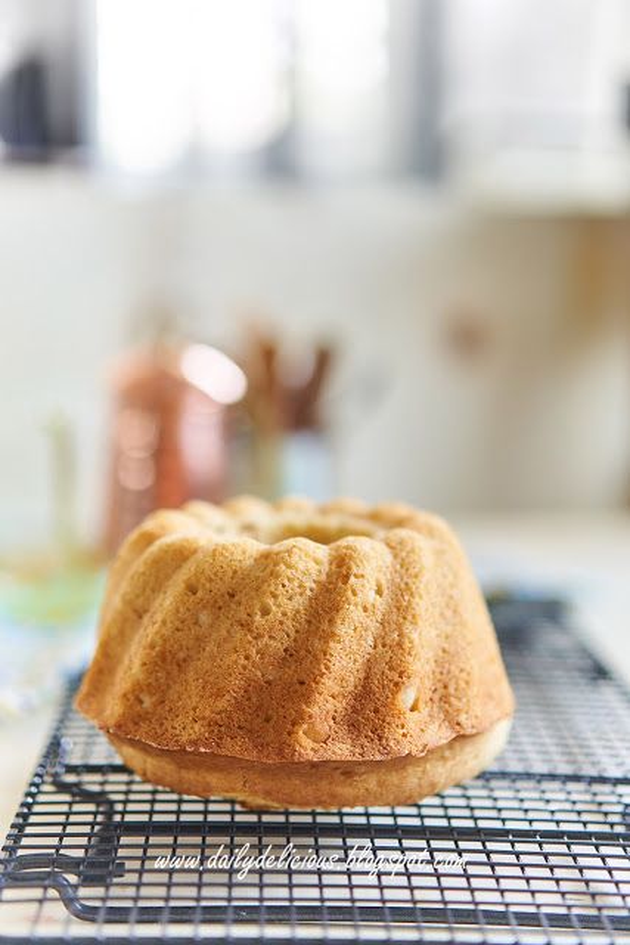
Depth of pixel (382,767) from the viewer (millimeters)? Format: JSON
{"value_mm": 662}
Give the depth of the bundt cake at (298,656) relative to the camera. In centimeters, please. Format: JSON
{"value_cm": 66.7}
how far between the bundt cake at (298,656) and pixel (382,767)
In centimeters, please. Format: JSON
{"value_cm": 5.8}
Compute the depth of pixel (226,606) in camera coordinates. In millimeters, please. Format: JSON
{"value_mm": 683}
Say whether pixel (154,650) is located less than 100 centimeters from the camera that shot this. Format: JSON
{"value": true}
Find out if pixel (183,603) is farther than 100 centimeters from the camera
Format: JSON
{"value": false}
